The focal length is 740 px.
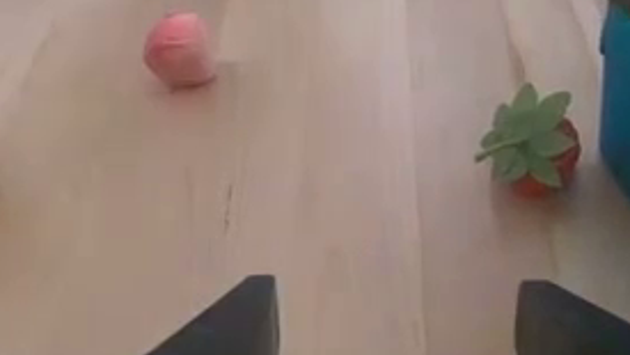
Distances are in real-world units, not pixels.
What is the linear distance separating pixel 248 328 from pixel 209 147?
0.24 meters

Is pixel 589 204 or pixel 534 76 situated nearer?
pixel 589 204

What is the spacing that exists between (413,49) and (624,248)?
145 mm

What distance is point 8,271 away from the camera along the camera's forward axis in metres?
0.28

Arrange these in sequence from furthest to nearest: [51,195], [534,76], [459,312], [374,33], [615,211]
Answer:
[374,33] → [534,76] → [51,195] → [615,211] → [459,312]

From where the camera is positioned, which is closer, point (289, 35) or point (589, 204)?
point (589, 204)

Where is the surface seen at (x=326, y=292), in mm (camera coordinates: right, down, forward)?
(4, 41, 264)

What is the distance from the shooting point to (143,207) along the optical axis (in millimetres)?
302

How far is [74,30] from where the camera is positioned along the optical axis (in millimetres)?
399

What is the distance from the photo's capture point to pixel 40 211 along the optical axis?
30.4 cm

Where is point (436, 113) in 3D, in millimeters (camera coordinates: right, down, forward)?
(53, -28, 327)

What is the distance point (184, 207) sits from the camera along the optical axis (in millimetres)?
300

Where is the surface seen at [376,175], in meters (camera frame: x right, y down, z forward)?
(0.025, -0.001, 0.304)

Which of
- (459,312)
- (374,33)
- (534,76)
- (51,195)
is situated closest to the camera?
(459,312)

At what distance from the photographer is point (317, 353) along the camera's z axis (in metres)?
0.25

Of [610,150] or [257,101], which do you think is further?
[257,101]

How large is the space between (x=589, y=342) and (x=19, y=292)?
0.786 feet

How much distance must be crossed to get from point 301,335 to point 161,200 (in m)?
0.09

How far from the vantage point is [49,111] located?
351 millimetres

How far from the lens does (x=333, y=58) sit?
36.2 centimetres

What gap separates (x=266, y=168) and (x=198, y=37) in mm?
76

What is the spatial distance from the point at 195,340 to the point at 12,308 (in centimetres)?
21.4

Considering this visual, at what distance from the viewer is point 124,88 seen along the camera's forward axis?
1.178 feet
